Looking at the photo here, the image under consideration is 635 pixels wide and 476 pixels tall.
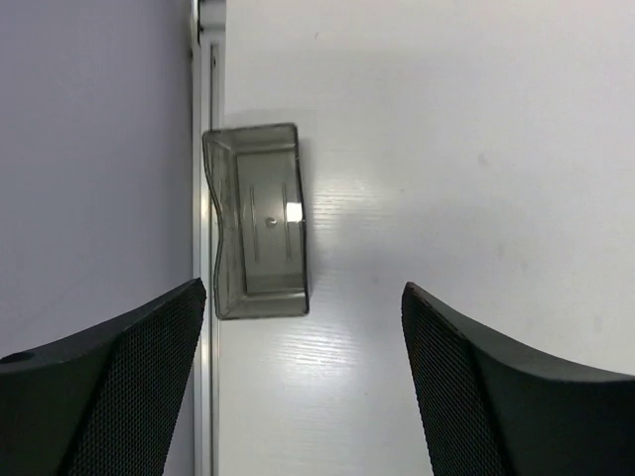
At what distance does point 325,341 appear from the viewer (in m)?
0.40

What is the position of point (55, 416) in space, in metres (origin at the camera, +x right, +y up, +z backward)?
(-0.045, -0.030, -0.066)

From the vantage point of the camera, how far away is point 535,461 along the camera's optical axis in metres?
0.06

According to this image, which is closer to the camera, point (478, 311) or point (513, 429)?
point (513, 429)

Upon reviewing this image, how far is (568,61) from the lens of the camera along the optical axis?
1.212ft

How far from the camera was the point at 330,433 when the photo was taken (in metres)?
0.40

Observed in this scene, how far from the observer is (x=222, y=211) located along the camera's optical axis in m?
0.39

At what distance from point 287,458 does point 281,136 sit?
33.3 cm

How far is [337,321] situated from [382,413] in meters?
0.10

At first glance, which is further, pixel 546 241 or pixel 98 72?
pixel 546 241

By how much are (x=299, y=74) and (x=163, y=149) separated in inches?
6.13

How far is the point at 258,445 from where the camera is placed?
0.41m

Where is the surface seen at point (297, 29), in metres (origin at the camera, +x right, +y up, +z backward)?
(-0.019, 0.216, -0.395)

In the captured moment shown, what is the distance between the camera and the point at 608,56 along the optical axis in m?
0.37

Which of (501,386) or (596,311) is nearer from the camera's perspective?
(501,386)

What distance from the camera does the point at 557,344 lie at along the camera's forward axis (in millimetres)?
380

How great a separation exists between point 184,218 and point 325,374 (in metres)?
0.23

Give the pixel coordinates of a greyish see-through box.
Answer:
(259, 223)
